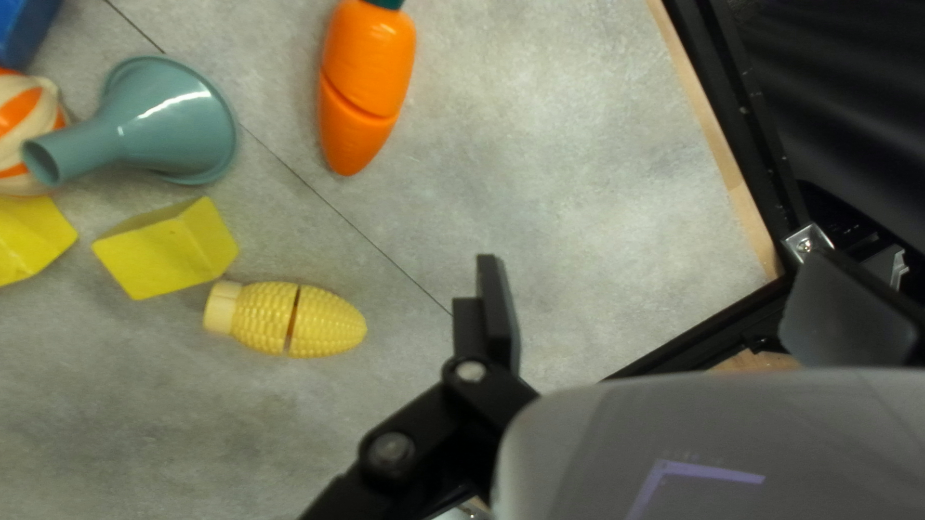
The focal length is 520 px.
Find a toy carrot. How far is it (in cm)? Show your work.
Position in the image: (367, 58)
Edge pixels: (319, 80), (405, 92)
Apparent size = √((405 - 319)² + (92 - 80)²) = 87 px
Physical size ≈ 3.2 cm
Depth = focal length × physical size / apparent size = 520 × 3.2 / 87 = 19.1 cm
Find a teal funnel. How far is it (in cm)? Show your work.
Position in the image: (162, 129)
Edge pixels: (128, 59), (129, 165)
Apparent size = √((129 - 128)² + (165 - 59)²) = 106 px
Physical size ≈ 4.2 cm
Depth = focal length × physical size / apparent size = 520 × 4.2 / 106 = 20.6 cm
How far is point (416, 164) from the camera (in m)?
0.245
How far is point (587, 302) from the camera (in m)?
0.310
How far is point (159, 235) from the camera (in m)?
0.213
